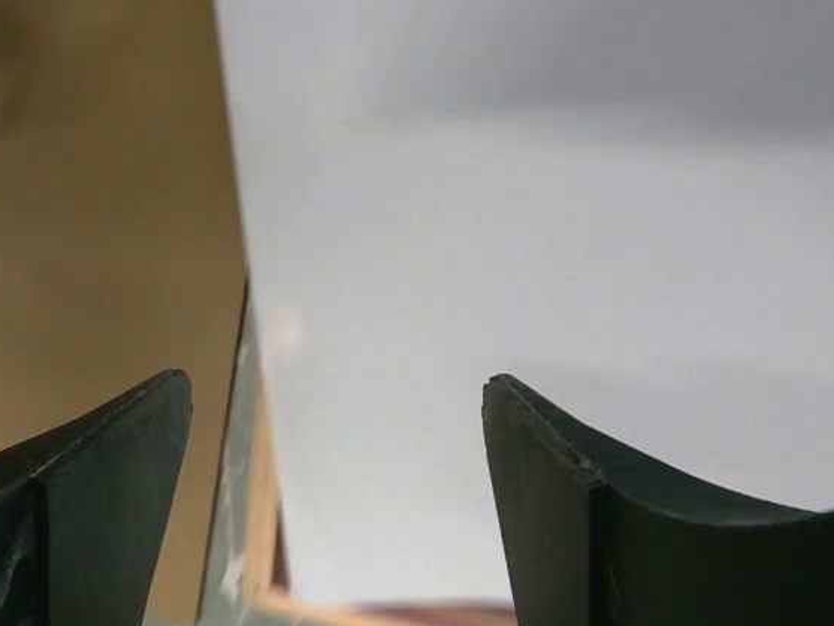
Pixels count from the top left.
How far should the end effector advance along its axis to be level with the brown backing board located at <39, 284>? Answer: 13.0 centimetres
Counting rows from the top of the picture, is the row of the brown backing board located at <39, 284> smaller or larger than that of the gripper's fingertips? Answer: smaller
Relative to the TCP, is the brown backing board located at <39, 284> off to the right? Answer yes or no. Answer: no
